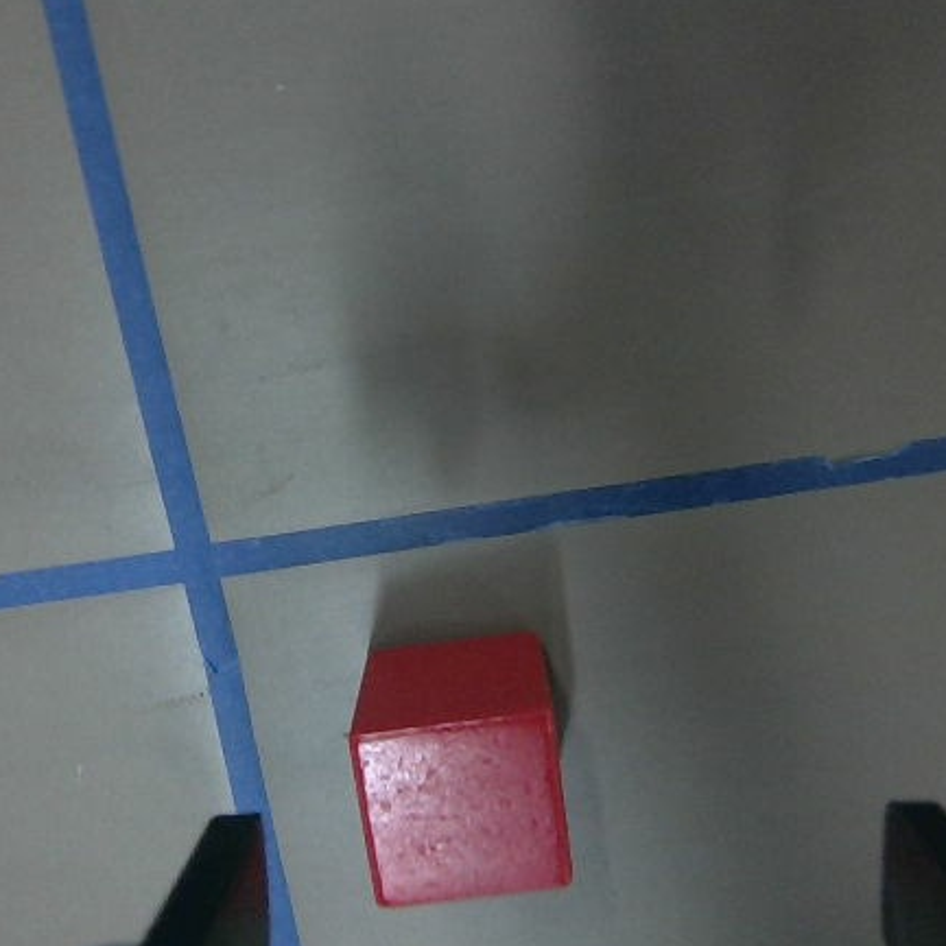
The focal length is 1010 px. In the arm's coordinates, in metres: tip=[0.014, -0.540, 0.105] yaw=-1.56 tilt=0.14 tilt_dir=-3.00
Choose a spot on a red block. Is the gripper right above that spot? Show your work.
Red block: at (455, 752)
Going straight down, the gripper lands at: (528, 585)
Error right in the image ≈ -0.019 m
Error up in the image ≈ -0.021 m
Image right, in the arm's axes = (cos(yaw), sin(yaw)) = (cos(-1.56), sin(-1.56)) = (0.011, -1.000)
Image up, in the arm's axes = (-sin(yaw), cos(yaw)) = (1.000, 0.011)
Move = error right · image right + error up · image up = -0.019 · (0.011, -1.000) + (-0.021) · (1.000, 0.011) = (-0.021, 0.019) m
Goal = tip + move = (0.014, -0.540) + (-0.021, 0.019) = (-0.007, -0.521) m
Length of the move = √((-0.021)² + 0.019²) = 0.028 m
Lined up (within 0.02 m)? 0.028 ≥ 0.02, so no
